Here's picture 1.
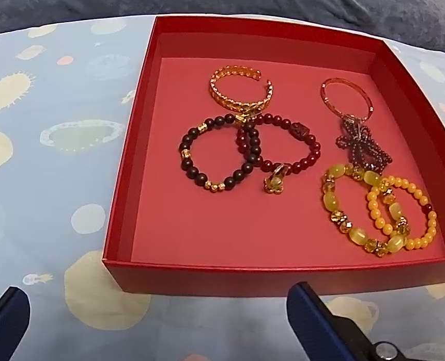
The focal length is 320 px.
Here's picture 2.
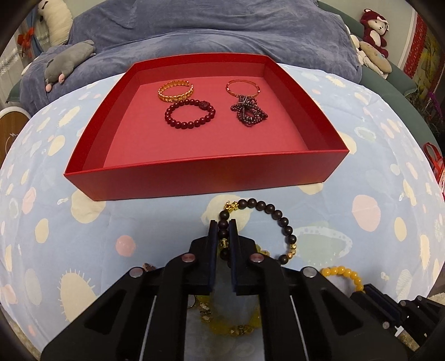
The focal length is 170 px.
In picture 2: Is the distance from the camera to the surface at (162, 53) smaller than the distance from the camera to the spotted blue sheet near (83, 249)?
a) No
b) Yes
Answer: a) No
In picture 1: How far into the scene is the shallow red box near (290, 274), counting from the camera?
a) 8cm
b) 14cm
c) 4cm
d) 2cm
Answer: b) 14cm
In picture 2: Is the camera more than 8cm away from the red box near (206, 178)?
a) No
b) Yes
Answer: b) Yes
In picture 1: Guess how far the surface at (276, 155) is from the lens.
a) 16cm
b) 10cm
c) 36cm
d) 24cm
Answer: d) 24cm
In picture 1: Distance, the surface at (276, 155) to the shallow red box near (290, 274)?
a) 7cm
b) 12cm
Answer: b) 12cm
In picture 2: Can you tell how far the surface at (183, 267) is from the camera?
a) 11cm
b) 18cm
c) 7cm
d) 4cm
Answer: c) 7cm
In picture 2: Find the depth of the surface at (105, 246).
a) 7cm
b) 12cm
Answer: b) 12cm
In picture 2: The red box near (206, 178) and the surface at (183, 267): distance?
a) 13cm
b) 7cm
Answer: b) 7cm
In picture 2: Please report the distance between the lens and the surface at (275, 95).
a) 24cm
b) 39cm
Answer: a) 24cm
